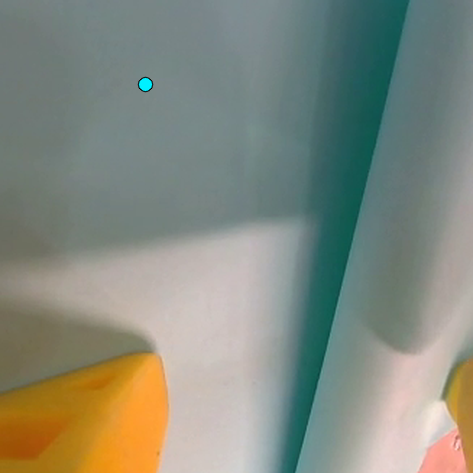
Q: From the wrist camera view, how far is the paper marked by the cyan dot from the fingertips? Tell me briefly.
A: approx 5.5 centimeters
